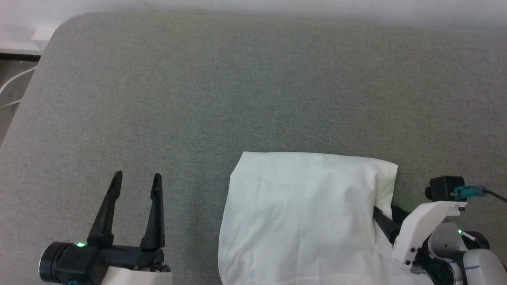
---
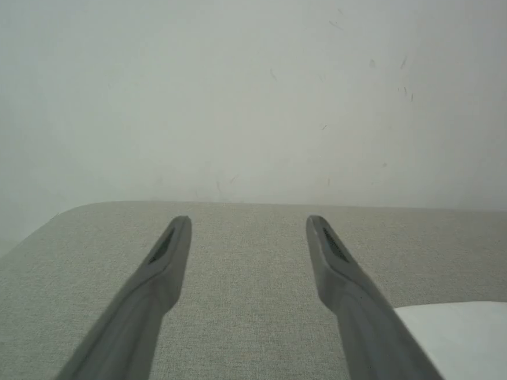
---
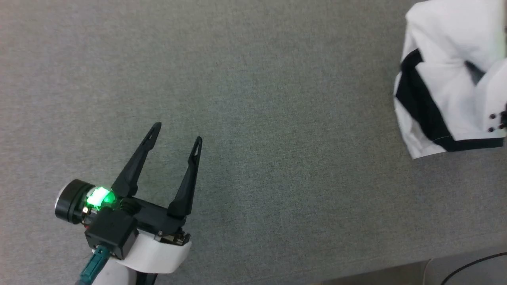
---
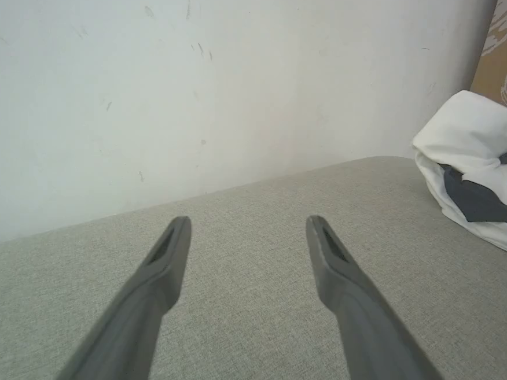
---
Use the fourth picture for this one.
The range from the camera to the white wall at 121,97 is 450 mm.
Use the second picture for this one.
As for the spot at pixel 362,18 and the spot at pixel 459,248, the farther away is the spot at pixel 362,18.
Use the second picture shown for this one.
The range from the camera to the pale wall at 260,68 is 572 mm.
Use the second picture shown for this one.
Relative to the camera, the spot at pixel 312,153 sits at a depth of 650 mm.
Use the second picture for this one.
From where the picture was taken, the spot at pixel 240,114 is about 614 mm away.
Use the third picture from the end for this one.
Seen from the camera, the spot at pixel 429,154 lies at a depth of 645 mm.
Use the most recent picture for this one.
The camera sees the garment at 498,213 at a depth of 305 mm.
